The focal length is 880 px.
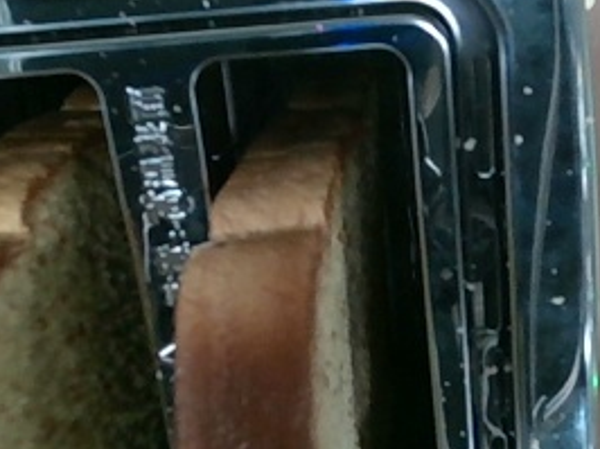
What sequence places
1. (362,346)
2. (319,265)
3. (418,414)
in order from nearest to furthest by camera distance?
(319,265) < (362,346) < (418,414)

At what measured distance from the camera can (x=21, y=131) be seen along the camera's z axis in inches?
6.87

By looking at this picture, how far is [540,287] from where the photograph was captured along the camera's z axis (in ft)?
0.509

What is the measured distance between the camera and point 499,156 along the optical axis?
14.8cm

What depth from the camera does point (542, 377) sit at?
0.161 meters

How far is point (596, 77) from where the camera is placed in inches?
12.63

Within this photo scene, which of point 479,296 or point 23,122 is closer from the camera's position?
point 479,296

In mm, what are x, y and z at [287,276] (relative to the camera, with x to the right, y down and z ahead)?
(-1, 7, 125)

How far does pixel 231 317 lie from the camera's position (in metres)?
0.121

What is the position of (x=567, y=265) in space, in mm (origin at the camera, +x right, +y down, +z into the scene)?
(49, 7, 154)

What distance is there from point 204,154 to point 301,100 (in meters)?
0.027

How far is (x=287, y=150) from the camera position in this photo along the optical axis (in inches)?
6.21

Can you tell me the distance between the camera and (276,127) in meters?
0.167

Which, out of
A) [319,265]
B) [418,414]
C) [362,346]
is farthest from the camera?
[418,414]

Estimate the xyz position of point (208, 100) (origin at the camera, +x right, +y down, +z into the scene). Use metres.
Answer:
(-0.015, -0.021, 0.153)

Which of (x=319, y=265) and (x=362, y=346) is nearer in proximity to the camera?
(x=319, y=265)

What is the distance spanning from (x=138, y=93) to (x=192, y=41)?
0.013m

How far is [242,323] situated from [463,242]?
0.051 metres

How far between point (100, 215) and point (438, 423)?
0.076m

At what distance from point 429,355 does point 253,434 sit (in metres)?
0.056

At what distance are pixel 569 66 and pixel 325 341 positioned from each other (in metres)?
0.062

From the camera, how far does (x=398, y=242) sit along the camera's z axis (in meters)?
0.171
